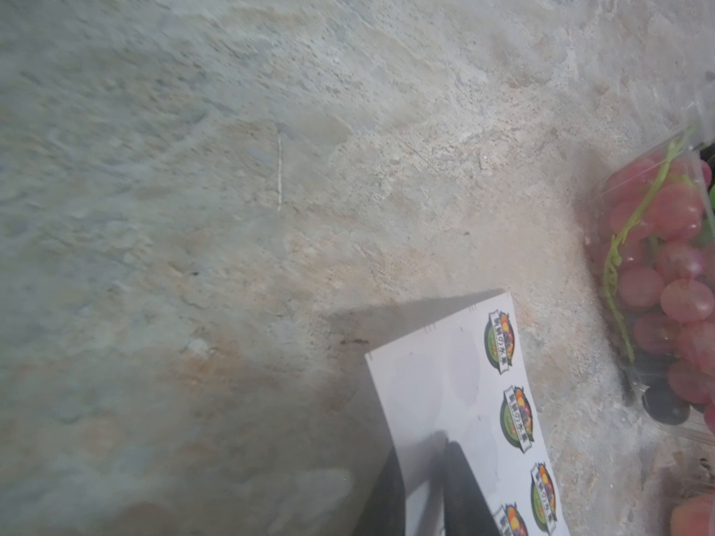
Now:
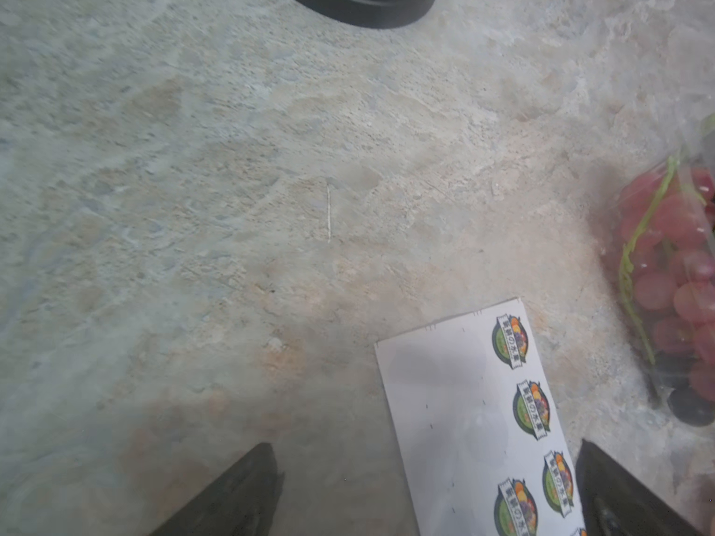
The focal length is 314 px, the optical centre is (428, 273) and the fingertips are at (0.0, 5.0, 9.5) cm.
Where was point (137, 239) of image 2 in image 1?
out of view
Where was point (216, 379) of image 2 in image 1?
[100, 402]
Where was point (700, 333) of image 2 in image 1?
[686, 333]
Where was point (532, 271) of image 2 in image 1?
[519, 259]
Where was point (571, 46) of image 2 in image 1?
[562, 12]
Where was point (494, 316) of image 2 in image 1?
[487, 312]
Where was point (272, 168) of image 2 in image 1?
[197, 100]
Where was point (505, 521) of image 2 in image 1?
out of view
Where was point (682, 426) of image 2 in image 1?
[651, 423]
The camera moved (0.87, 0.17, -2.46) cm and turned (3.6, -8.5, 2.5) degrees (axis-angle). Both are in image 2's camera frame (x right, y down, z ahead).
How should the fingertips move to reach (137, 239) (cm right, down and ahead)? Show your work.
Match in image 1: out of view, so can't triangulate
Depth by eye ~ 10.1 cm
Right of the camera = (x - centre x) * depth / focal length = (137 - 428) * 10.1 / 314 = -9.4 cm
Down from the camera = (y - centre y) * depth / focal length = (239 - 273) * 10.1 / 314 = -1.1 cm
Offset = (right, down, depth) - fingertips = (-9.4, -1.1, 10.1) - (0.0, 5.0, 9.5) = (-9.4, -6.1, 0.6) cm
Between the fingers? no
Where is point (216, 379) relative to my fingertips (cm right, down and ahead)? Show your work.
Match in image 1: (100, 402)
Lens distortion: small
With the camera's turn undone = (100, 402) rotated by (-3.6, 8.5, -2.5) degrees = (183, 419)
Parallax in y = 419 - 379 = 40 px
Pixels from centre = 419 - 273 = 146 px
Depth = (focal length * move down - pixels from centre * move ahead) / parallax = (314 * 0.17 - 146 * (-2.46)) / 40 = (53.38 - (-359.16)) / 40 = 412.54 / 40 = 10.3 cm
Right of the camera ~ -7.0 cm
Down from the camera ~ 3.2 cm
Offset = (right, down, depth) - fingertips = (-7.0, 3.2, 10.3) - (0.0, 5.0, 9.5) = (-7.0, -1.8, 0.8) cm
Between the fingers? no
